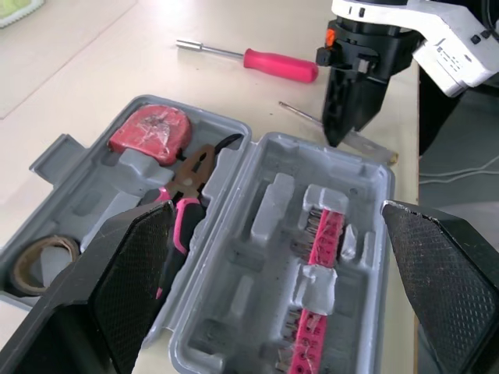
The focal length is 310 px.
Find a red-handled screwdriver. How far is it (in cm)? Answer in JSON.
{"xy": [276, 64], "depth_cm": 35.4}
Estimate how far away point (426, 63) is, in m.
0.203
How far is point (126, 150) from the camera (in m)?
0.259
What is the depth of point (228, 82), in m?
0.352
